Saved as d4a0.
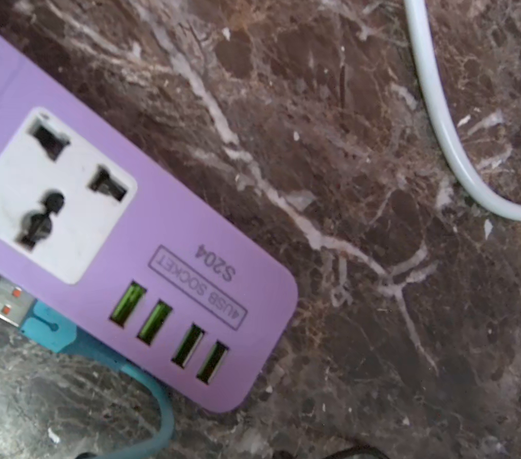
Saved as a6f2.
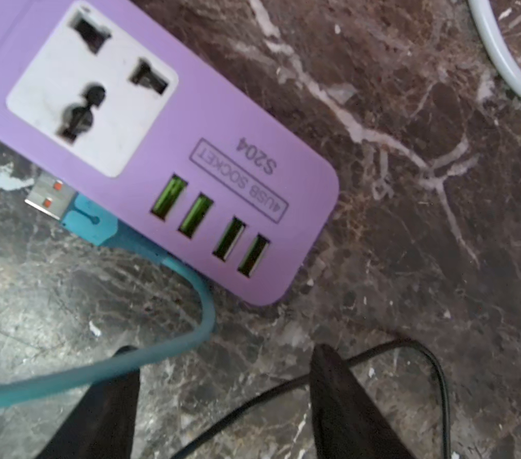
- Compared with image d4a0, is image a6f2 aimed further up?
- No
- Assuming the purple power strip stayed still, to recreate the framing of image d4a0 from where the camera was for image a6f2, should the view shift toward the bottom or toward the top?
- Toward the top
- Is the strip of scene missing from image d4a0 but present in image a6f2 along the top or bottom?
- Bottom
